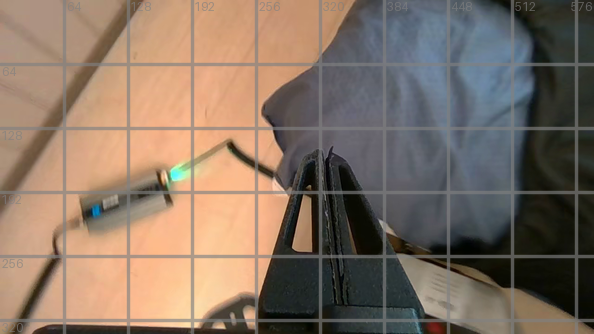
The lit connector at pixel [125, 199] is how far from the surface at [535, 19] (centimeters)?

94.2

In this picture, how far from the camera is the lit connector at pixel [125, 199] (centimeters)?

84.4

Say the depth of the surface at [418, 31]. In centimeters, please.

33.4

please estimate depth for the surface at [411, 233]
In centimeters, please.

43.0

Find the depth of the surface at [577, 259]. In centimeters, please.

32.9

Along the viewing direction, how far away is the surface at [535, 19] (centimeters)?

33.1

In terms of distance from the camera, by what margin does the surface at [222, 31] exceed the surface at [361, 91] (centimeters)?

58.4

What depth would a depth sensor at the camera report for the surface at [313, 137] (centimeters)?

37.4

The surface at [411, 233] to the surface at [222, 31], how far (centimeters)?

81.9

